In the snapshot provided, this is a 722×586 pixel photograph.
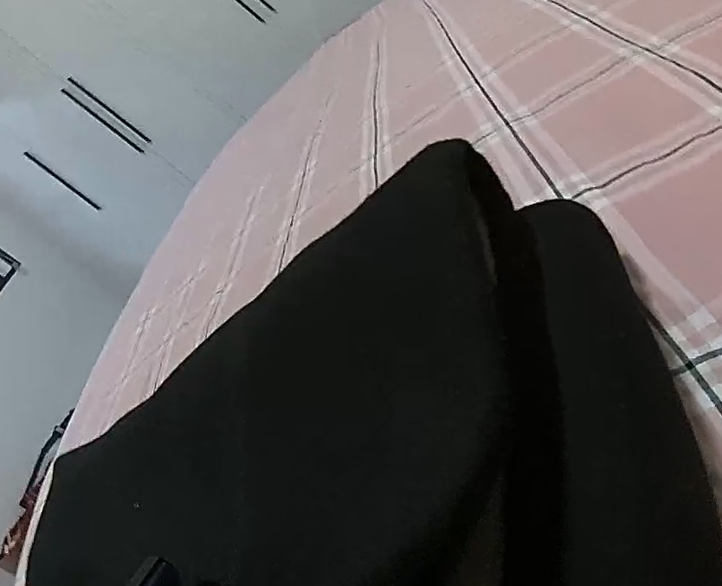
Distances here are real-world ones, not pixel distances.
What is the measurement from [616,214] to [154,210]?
2240 mm

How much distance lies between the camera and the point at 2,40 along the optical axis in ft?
5.542

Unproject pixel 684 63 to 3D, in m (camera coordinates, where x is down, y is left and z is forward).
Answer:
(-0.102, -0.127, 0.178)

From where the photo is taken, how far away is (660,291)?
0.401 ft

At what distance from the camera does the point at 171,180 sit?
2077 mm

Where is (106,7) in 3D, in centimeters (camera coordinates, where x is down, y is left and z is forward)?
(-113.4, 94.6, 166.6)

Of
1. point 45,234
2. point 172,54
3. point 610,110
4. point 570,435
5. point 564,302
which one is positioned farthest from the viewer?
point 45,234

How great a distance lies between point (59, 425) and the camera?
1.796m

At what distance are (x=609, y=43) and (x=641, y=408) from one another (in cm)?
21.7

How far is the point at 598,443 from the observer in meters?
0.090

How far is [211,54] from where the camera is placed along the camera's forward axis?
179.4cm

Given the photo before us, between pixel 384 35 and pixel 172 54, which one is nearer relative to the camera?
pixel 384 35

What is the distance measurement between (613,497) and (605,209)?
103mm

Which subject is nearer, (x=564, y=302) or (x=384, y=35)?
(x=564, y=302)

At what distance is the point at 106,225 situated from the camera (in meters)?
2.185

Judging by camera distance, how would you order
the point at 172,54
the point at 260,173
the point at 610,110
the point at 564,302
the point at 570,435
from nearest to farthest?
the point at 570,435
the point at 564,302
the point at 610,110
the point at 260,173
the point at 172,54

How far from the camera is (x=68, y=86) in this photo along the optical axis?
1.834m

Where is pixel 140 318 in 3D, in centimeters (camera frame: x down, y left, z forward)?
(1.8, 23.5, 54.4)

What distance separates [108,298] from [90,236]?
0.310 metres

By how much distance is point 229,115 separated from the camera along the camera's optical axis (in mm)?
1926

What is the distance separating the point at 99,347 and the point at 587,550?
95.43 inches

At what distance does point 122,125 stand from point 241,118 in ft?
1.618

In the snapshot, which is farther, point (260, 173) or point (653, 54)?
point (260, 173)
